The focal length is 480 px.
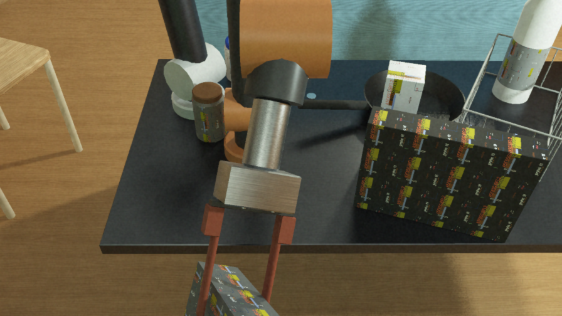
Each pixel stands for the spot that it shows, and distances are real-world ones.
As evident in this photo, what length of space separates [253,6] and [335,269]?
123.1 centimetres

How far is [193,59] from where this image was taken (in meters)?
1.063

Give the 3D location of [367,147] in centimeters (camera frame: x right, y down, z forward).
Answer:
(15.1, -1.8, 84.5)

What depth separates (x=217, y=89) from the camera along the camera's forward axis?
102.3cm

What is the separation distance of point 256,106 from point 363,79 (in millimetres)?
803

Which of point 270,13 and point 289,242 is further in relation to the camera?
point 289,242

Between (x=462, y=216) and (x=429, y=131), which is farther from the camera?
(x=462, y=216)

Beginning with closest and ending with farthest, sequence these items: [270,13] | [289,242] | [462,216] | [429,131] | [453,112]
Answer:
[270,13], [289,242], [429,131], [462,216], [453,112]

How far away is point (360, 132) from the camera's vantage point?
1118mm

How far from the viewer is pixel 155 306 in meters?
1.490

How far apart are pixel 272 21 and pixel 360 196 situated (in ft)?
1.678

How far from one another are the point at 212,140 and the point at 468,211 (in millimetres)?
547

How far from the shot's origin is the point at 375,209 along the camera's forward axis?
941 mm

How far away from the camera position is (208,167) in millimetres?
1027

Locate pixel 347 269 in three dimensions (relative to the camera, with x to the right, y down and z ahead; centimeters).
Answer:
(22.1, 36.8, 159.7)

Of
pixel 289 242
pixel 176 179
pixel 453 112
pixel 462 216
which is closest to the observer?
pixel 289 242

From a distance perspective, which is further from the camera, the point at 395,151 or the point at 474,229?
the point at 474,229

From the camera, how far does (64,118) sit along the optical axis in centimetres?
186.5

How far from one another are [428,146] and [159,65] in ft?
2.626

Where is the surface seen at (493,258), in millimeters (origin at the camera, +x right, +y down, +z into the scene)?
(718, 341, 1636)

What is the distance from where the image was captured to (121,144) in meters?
2.026

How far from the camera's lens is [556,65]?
1339 millimetres

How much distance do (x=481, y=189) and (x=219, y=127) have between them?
0.544 meters
